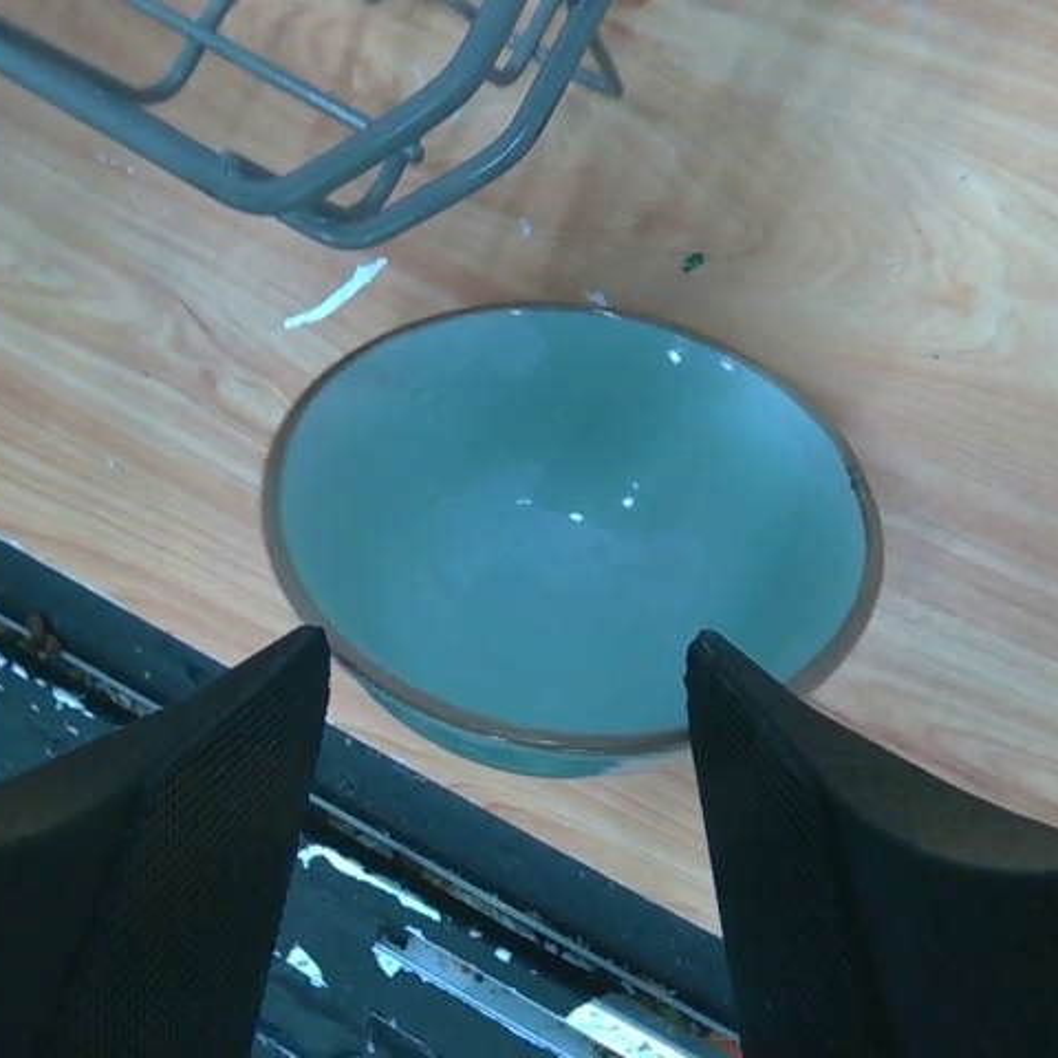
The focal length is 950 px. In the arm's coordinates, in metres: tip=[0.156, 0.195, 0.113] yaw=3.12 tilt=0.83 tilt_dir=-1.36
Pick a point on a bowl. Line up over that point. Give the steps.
Bowl: pixel (560, 494)
Where the gripper would land: (613, 576)
Error right in the image ≈ -0.004 m
Error up in the image ≈ 0.022 m
Image right, in the arm's axes = (cos(yaw), sin(yaw)) = (cos(3.12), sin(3.12)) = (-1.000, 0.022)
Image up, in the arm's axes = (-sin(yaw), cos(yaw)) = (-0.022, -1.000)
Move = error right * image right + error up * image up = -0.004 * (-1.000, 0.022) + 0.022 * (-0.022, -1.000) = (0.004, -0.022) m
Goal = tip + move = (0.156, 0.195) + (0.004, -0.022) = (0.160, 0.173) m
Length of the move = sqrt(0.004^2 + (-0.022)^2) = 0.022 m
Lined up to begin with (within 0.02 m)? 0.022 >= 0.02, so no
